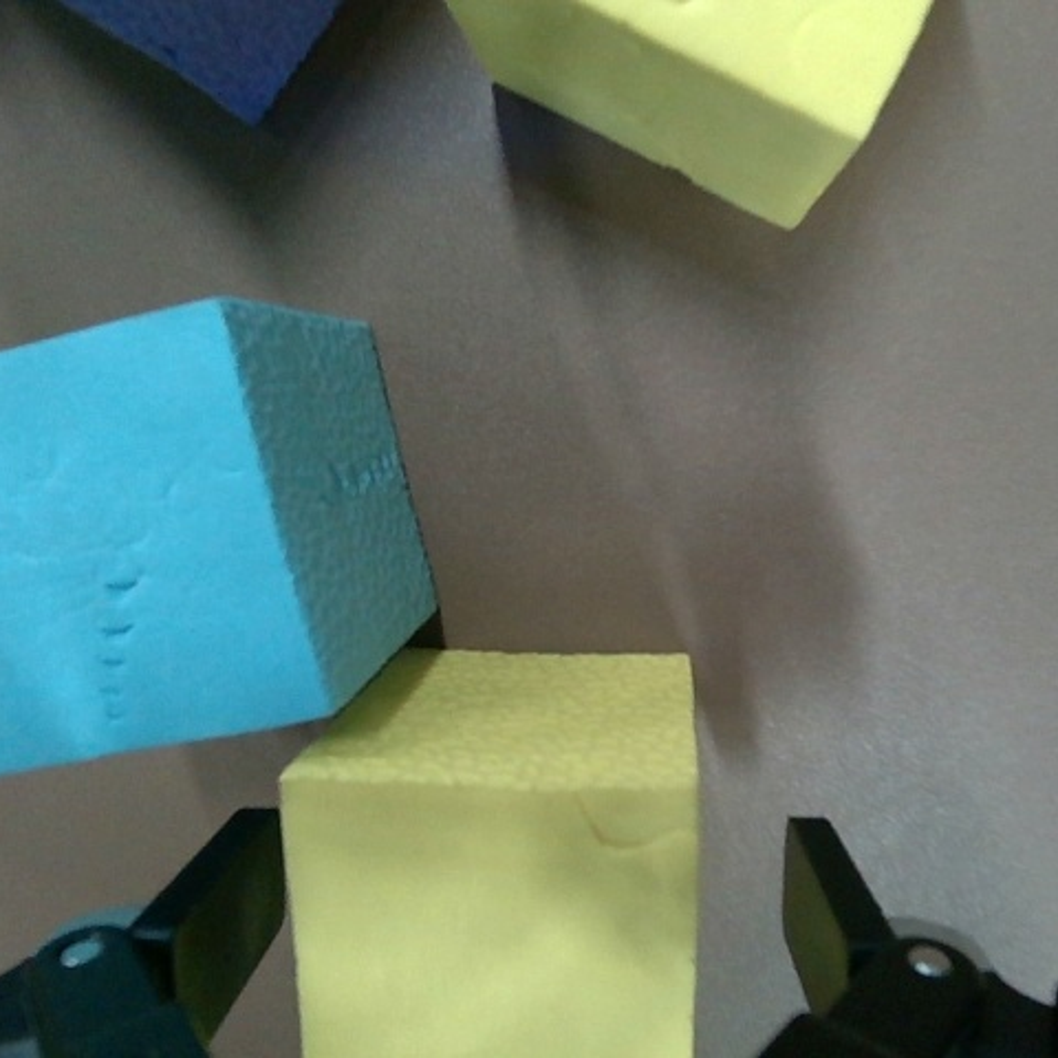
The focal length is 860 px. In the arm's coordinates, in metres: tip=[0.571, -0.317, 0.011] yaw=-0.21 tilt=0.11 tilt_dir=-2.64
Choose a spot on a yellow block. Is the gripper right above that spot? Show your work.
Yellow block: pixel (497, 862)
Spot straight below the gripper: (535, 861)
Error right in the picture: about 0.001 m
Error up in the picture: about 0.024 m
Picture right, in the arm's axes = (cos(yaw), sin(yaw)) = (cos(-0.21), sin(-0.21)) = (0.978, -0.208)
Picture up, in the arm's axes = (-sin(yaw), cos(yaw)) = (0.208, 0.978)
Move = error right * picture right + error up * picture up = 0.001 * (0.978, -0.208) + 0.024 * (0.208, 0.978) = (0.006, 0.023) m
New position = tip + move = (0.571, -0.317) + (0.006, 0.023) = (0.577, -0.294) m
Length of the move = sqrt(0.006^2 + 0.023^2) = 0.024 m
Lined up (within 0.02 m)? 0.024 >= 0.02, so no
